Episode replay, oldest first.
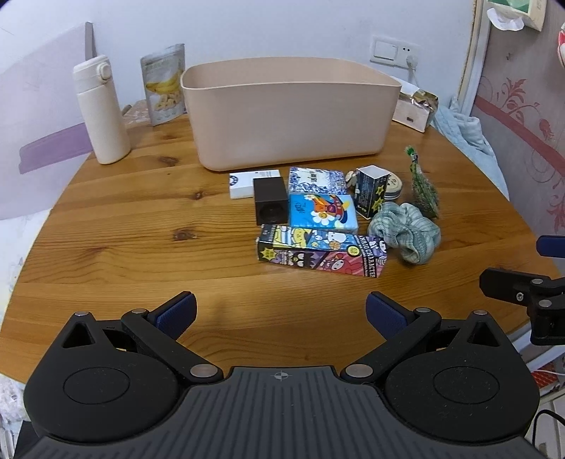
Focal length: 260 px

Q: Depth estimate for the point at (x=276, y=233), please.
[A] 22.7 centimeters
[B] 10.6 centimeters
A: A
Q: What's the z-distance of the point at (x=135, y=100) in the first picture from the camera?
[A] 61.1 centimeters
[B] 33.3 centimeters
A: A
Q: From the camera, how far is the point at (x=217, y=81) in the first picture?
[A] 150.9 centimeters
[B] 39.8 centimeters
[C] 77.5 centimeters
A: B
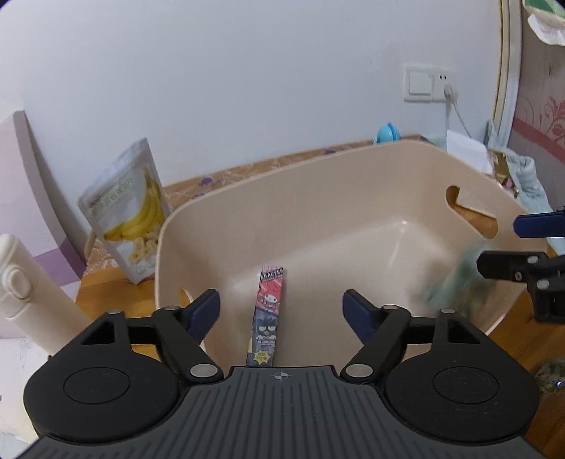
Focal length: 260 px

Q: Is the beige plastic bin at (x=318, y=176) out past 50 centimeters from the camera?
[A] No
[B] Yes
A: A
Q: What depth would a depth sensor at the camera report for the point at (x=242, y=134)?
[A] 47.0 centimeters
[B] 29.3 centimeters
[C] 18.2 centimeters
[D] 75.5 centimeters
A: A
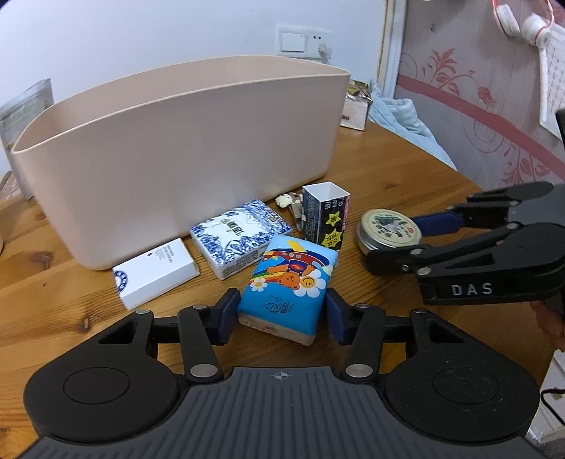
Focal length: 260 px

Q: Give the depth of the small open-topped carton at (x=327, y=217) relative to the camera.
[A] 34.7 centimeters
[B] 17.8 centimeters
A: B
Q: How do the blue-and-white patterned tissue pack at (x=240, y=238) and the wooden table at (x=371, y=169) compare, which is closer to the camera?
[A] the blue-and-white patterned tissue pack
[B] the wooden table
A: A
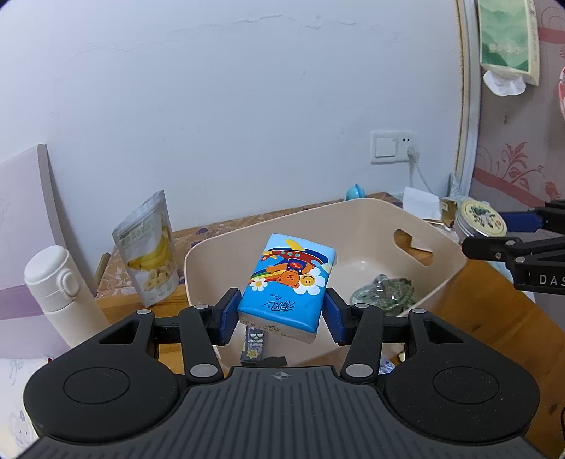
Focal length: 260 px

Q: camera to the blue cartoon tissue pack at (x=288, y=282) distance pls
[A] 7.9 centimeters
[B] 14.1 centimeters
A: B
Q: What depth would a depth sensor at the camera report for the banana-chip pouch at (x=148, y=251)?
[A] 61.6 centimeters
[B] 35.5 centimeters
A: B
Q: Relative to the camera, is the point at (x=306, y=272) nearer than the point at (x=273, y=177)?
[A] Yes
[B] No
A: A
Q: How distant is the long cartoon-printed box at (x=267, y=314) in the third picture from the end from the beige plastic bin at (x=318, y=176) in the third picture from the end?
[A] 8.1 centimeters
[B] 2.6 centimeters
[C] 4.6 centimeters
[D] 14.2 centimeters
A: D
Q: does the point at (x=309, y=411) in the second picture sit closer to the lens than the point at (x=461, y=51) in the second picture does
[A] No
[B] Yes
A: B
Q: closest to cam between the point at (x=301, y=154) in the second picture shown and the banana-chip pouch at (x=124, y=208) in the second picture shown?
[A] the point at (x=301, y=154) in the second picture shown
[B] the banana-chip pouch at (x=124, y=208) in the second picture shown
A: B
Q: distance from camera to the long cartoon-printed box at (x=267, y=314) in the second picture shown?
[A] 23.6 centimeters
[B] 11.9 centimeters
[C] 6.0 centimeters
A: A
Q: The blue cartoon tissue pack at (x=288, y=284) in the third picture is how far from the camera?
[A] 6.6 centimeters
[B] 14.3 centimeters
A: B
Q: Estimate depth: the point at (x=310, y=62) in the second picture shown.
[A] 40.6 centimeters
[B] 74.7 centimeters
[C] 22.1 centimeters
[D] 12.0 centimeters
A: A
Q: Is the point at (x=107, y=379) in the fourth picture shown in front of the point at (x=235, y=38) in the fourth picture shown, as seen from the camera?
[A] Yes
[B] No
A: A
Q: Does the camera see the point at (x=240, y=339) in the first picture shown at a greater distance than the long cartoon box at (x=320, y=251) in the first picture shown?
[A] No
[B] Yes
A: A
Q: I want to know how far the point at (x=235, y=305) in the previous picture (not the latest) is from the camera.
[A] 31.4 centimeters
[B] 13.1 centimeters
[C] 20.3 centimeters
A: B
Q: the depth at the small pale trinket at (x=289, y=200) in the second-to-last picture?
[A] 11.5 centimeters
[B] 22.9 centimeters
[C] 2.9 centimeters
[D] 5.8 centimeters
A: B
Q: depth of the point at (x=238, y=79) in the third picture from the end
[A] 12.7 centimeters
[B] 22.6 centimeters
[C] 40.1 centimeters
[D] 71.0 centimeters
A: C
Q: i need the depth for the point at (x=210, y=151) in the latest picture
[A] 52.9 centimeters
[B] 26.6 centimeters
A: A
